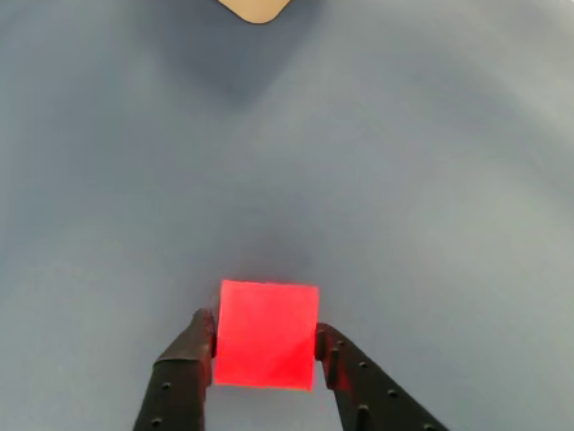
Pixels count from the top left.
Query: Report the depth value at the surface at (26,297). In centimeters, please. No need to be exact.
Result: Roughly 13 centimetres
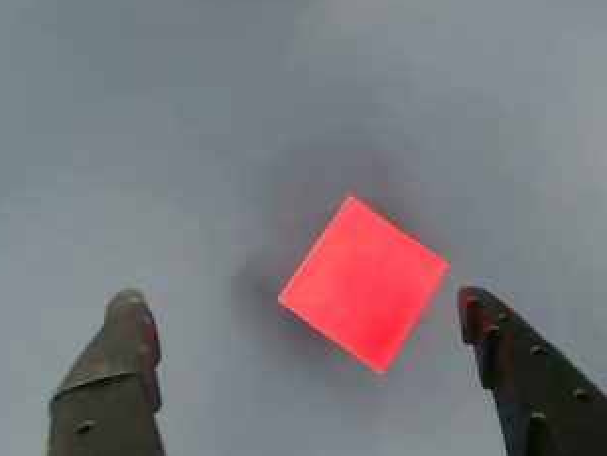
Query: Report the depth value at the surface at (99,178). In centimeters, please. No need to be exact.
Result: Roughly 20 centimetres
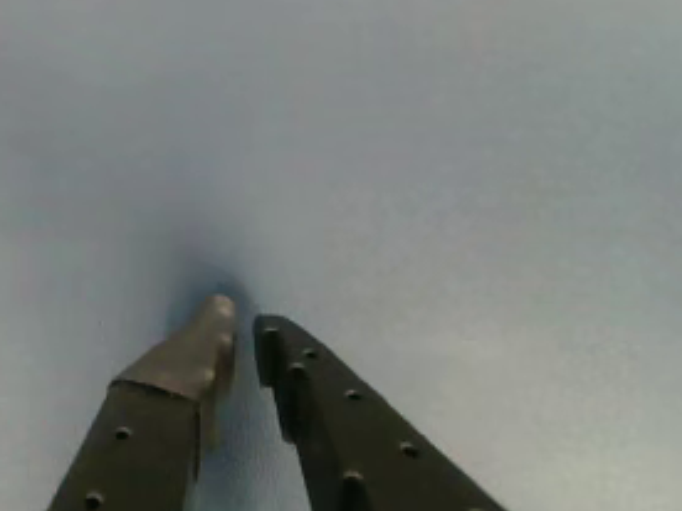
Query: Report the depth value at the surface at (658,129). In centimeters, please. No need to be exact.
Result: Roughly 17 centimetres
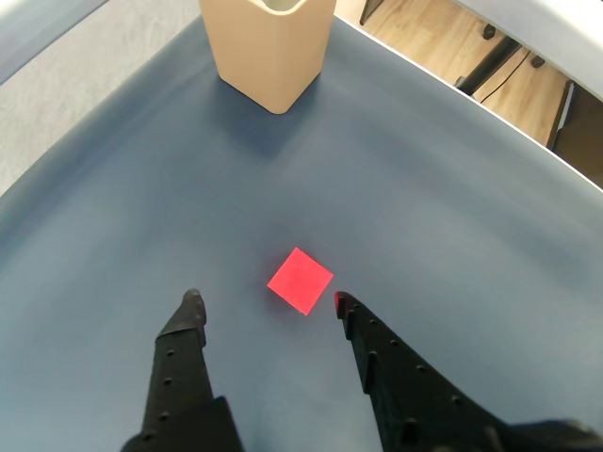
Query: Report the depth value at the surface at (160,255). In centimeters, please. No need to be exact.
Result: Roughly 20 centimetres
